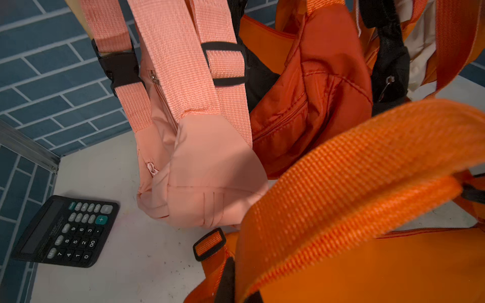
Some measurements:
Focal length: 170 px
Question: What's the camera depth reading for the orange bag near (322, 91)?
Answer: 0.171 meters.

